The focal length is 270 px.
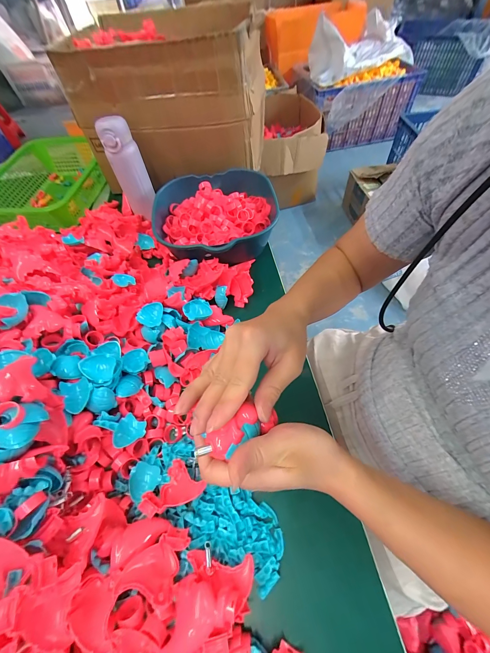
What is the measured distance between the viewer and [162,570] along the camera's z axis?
289mm

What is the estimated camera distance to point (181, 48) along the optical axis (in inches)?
18.84

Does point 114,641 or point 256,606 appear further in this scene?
point 256,606

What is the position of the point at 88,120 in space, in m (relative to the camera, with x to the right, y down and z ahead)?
(-0.351, -0.462, 0.600)

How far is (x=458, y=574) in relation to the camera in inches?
8.01

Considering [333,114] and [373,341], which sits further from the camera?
[333,114]

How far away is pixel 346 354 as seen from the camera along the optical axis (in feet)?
1.567

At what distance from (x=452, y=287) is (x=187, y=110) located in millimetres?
624

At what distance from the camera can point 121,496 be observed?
35.3cm

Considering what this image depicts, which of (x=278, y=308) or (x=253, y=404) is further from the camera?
(x=278, y=308)

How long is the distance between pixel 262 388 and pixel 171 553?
23.7 cm

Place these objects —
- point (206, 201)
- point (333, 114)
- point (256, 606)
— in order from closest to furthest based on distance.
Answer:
point (256, 606)
point (206, 201)
point (333, 114)

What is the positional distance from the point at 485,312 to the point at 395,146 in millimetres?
2164

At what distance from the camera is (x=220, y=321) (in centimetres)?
47.6

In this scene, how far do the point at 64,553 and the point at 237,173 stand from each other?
0.696 meters

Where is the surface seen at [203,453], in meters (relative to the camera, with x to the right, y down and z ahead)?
(-0.031, 0.096, 0.204)

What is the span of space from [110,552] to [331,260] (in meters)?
0.446

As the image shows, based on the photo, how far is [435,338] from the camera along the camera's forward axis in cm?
26.2

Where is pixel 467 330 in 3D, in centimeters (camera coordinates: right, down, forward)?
(19.2, 0.3, 23.1)

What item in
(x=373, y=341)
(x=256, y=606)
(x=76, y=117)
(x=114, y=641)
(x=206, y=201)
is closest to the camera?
(x=114, y=641)

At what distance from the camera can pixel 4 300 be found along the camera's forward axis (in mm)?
372

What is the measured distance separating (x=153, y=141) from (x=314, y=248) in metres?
1.221

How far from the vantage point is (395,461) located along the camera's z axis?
13.08 inches
